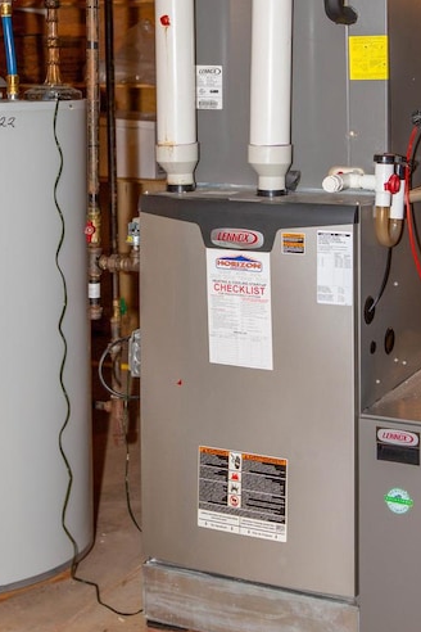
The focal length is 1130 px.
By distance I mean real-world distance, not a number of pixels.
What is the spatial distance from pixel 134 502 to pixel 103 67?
200cm

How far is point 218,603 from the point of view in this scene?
2.91 meters

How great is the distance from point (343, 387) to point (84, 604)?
1.15m

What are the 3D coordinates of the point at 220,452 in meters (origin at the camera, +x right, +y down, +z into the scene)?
(0.02, 0.34, 2.85)

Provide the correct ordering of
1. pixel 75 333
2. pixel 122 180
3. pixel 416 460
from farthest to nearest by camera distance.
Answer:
pixel 122 180, pixel 75 333, pixel 416 460

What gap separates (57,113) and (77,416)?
895 mm

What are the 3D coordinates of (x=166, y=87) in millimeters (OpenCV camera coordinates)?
(-113, -578, 2841)

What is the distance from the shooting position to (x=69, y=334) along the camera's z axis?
10.9 feet

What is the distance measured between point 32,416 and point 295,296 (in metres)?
0.96

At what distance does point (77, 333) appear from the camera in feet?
11.0

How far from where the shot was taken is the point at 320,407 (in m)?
2.69

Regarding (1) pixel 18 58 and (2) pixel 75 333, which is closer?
(2) pixel 75 333

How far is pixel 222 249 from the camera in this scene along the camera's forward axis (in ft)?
8.98

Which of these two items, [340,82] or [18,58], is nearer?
[340,82]

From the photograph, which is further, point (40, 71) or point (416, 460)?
point (40, 71)

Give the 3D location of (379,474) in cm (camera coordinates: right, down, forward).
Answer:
(39, 37, 266)

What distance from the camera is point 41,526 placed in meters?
3.31

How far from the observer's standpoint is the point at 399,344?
2.89 metres

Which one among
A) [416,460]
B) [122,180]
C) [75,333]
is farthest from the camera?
[122,180]

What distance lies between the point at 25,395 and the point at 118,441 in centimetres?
147

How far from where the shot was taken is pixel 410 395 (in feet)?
9.32

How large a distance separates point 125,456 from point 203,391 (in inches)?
67.6

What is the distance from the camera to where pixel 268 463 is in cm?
277
